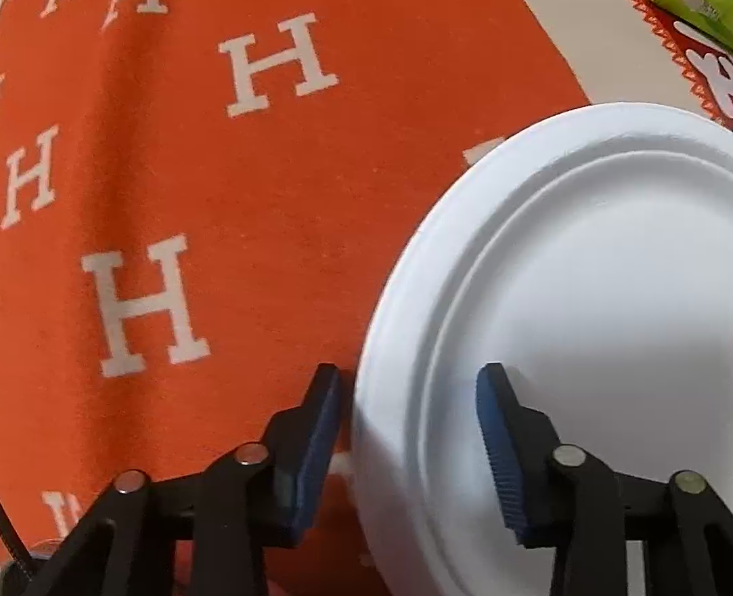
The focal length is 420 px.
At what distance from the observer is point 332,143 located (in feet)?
0.493

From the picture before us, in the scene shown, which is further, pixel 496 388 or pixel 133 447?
pixel 133 447

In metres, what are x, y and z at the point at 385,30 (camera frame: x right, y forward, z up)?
(0.006, 0.157, 0.118)

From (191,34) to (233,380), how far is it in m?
0.164

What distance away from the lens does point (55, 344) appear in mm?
147

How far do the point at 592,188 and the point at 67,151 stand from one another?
0.233 meters

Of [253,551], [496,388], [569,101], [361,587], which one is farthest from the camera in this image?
[569,101]

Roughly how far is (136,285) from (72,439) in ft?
0.251

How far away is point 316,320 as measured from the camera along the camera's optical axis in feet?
0.463

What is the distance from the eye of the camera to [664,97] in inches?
5.73

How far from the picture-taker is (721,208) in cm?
11.9

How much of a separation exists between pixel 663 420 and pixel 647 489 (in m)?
0.078

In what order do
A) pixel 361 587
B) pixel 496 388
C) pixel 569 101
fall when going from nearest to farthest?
1. pixel 496 388
2. pixel 361 587
3. pixel 569 101

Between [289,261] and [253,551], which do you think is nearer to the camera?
[253,551]

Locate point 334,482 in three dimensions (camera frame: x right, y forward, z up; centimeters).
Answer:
(-1.2, 13.2, -6.2)

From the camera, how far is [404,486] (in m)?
0.110

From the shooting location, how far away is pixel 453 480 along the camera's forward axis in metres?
0.115

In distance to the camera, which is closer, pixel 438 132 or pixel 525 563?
pixel 525 563

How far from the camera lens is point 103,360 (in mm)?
143

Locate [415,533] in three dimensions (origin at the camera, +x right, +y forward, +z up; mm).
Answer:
(13, 109, -70)

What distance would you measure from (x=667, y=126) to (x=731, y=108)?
0.100 meters

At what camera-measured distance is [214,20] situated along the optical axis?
0.165 m

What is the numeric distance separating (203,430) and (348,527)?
61mm
